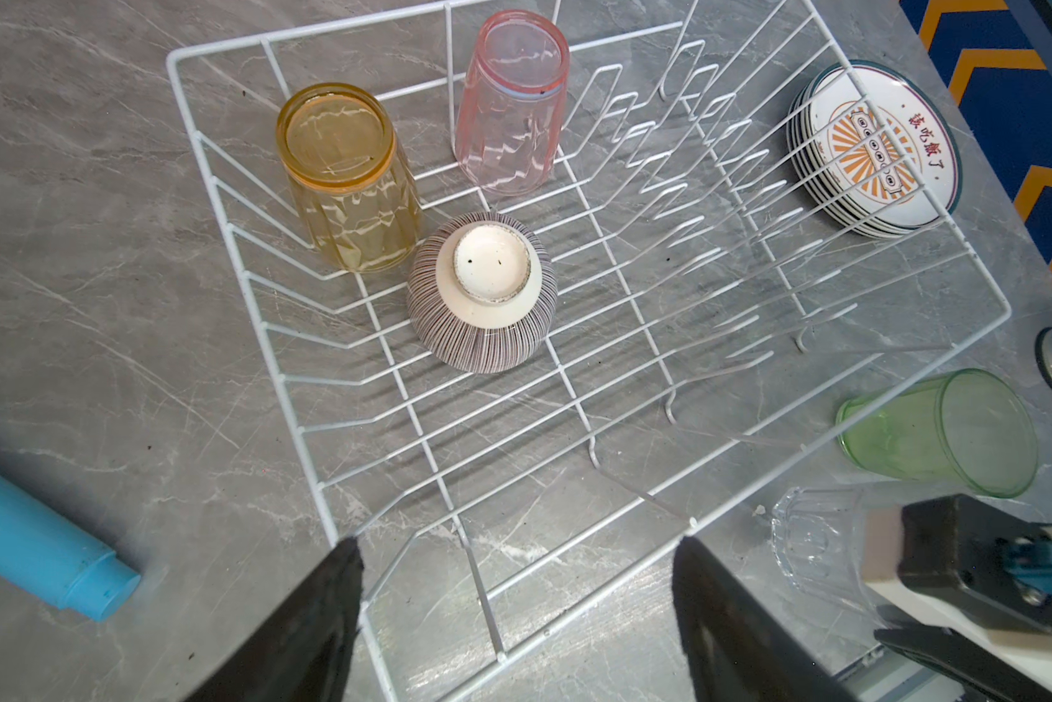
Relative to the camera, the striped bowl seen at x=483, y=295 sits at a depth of 26.1cm.
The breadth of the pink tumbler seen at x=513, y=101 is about 7.0cm.
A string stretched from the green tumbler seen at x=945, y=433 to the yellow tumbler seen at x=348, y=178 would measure 41.8cm.
